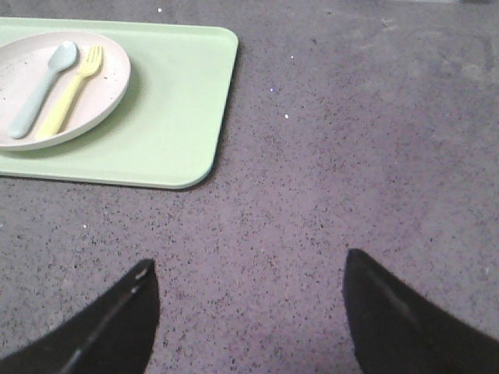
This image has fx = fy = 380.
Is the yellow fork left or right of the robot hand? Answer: left
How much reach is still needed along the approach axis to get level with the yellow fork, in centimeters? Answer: 30.5
